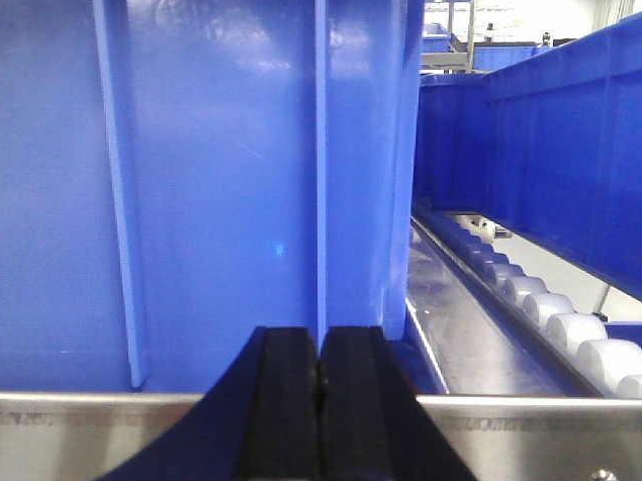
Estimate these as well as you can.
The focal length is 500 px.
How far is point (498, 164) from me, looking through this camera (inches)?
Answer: Its depth is about 21.2in.
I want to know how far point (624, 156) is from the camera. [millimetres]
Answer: Looks like 319mm.
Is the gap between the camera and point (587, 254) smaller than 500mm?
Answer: Yes
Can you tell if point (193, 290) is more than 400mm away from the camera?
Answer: No
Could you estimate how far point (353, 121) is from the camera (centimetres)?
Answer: The depth is 18.0cm.
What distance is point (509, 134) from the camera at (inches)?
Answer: Point (509, 134) sits about 20.3in away.
